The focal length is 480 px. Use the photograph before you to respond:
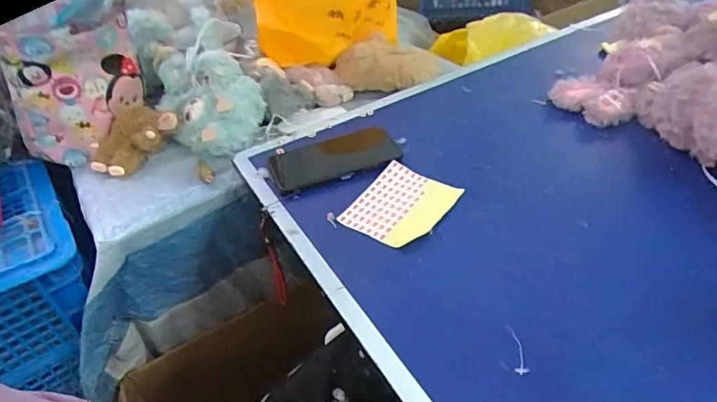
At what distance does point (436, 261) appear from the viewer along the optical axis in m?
0.481

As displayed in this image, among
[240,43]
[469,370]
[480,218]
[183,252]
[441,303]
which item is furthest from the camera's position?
[240,43]

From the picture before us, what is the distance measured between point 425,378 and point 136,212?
1.400 feet

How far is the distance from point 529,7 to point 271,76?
56.93 inches

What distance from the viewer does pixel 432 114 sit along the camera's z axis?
0.690 meters

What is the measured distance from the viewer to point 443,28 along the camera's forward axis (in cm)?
146.8

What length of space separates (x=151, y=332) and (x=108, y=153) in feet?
0.862

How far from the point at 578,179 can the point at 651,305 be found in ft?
0.535

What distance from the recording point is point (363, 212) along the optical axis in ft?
1.801

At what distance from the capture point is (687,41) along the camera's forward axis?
702mm

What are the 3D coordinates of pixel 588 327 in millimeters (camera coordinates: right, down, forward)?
(201, 111, 424)

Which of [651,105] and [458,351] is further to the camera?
[651,105]

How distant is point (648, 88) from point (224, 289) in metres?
0.646

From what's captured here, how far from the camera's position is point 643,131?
2.067ft

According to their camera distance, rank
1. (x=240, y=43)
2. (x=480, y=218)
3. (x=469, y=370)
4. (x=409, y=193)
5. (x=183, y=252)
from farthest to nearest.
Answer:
(x=240, y=43)
(x=183, y=252)
(x=409, y=193)
(x=480, y=218)
(x=469, y=370)

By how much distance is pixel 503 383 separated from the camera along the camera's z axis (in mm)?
387

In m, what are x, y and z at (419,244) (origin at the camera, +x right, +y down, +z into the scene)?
(0.064, 0.045, 0.504)

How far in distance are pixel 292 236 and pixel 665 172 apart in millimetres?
436

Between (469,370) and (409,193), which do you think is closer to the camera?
(469,370)

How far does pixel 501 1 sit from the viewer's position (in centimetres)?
171.0

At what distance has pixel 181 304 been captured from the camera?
0.681m

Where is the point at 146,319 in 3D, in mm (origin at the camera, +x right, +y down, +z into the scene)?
(-300, 169, 668)

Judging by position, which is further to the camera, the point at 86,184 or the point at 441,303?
the point at 86,184
